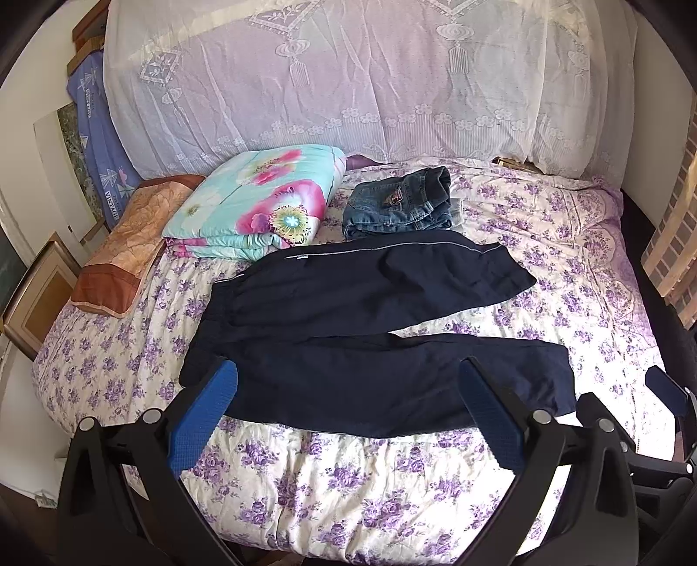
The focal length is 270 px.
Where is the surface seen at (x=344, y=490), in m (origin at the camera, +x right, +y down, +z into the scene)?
(-0.003, 0.299, 0.311)

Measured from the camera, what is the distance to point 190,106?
64.1 cm

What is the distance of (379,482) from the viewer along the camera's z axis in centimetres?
31.6

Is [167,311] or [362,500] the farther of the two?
[167,311]

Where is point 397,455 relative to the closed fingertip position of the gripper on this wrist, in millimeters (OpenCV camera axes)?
(75, 219, 212)

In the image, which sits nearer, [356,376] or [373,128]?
[356,376]

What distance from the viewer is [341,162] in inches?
30.26

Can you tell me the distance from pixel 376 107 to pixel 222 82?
49.2cm

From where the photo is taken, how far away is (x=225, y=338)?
46.6cm

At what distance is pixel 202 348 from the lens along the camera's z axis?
0.452 meters

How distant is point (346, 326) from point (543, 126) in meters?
0.788

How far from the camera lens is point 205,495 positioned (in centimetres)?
28.3

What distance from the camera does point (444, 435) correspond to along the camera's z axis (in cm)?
35.3

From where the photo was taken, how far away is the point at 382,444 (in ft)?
1.169

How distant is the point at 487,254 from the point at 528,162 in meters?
0.404

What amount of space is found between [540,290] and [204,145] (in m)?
1.138

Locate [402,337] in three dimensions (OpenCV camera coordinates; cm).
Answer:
(10.0, 9.2, 47.1)

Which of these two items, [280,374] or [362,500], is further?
[280,374]

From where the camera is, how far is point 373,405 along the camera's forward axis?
1.282 feet

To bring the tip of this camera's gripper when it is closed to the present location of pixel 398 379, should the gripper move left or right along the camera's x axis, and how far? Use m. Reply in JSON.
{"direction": "right", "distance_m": 0.083}

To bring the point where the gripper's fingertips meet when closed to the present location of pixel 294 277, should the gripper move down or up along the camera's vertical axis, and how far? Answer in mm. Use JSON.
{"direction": "up", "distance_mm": 55}

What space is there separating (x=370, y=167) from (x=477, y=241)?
0.426 metres

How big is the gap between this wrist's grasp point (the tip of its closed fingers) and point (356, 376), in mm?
312

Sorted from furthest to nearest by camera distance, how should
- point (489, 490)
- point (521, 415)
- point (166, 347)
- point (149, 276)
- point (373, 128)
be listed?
point (373, 128) > point (149, 276) > point (166, 347) > point (489, 490) > point (521, 415)

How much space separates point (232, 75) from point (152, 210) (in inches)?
19.96

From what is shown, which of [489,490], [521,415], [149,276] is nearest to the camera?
[521,415]

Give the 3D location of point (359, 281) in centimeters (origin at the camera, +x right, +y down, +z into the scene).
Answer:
(2.4, -1.0, 53.5)
